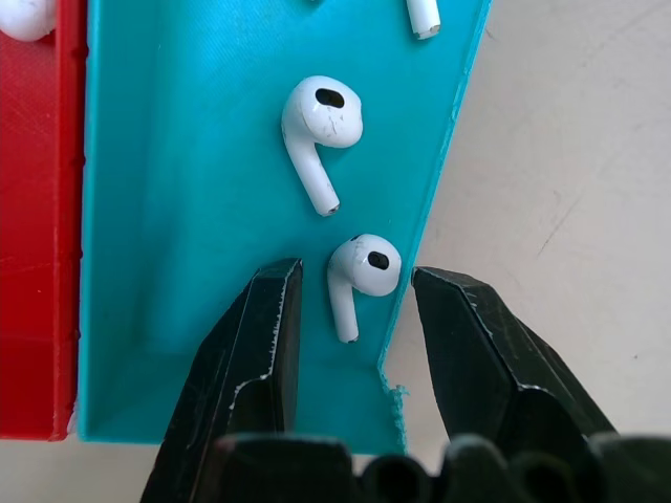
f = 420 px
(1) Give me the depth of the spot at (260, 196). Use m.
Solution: I'd say 0.099 metres.
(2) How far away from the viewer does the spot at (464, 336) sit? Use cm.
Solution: Roughly 7.6 centimetres from the viewpoint.
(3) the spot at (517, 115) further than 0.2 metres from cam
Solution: nope
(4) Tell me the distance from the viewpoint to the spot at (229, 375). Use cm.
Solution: Depth: 6.2 centimetres.
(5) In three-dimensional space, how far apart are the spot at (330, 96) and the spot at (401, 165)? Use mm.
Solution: Estimated: 24 millimetres.
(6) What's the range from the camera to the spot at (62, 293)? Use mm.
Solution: About 75 millimetres from the camera.
